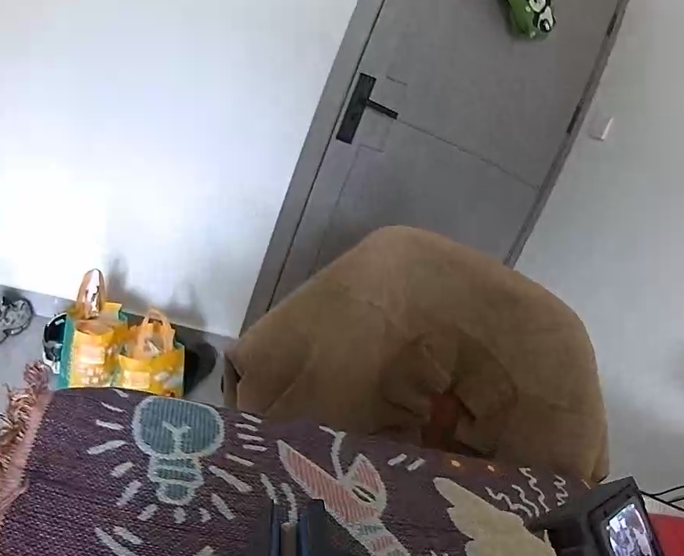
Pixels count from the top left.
1. Depth to the point at (40, 357), please. Use centimeters. Digits only.
134
2. Depth to the point at (34, 153), please. Use centimeters. Digits only.
132
3. Depth to the point at (596, 261), please. Use centimeters. Digits only.
136
4. Depth to the point at (47, 499), please. Use centimeters. Digits only.
25
5. Depth to the point at (86, 297), please. Use centimeters. Digits only.
124
6. Depth to the point at (119, 80), please. Use centimeters. Digits only.
130
